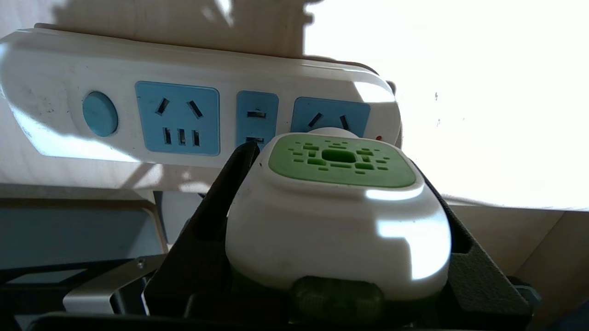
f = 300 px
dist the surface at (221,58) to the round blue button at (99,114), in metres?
Straight line: 0.066 metres.
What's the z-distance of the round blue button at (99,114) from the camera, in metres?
Close to 0.145 metres.
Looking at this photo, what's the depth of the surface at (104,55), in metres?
About 0.134 metres.
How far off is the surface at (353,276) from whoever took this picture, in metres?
Depth: 0.067 metres.
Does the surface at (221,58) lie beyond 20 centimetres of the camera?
nope
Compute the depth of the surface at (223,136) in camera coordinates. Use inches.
Depth: 6.1 inches.
